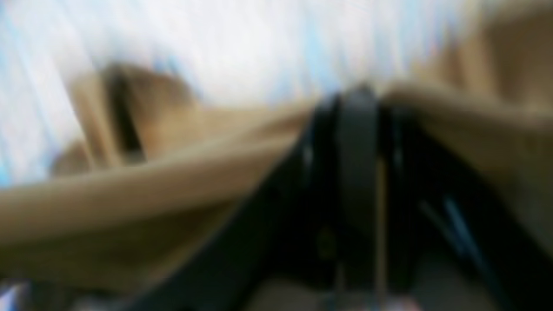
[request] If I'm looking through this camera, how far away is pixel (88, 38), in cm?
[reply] 63.6 centimetres
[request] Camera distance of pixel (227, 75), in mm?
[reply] 452 millimetres
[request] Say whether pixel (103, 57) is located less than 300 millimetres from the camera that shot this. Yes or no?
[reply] No
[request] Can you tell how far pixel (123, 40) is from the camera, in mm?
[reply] 584 millimetres
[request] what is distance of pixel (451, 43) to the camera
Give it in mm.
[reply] 308 millimetres
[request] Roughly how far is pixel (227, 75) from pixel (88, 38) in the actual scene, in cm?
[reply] 26.7 centimetres
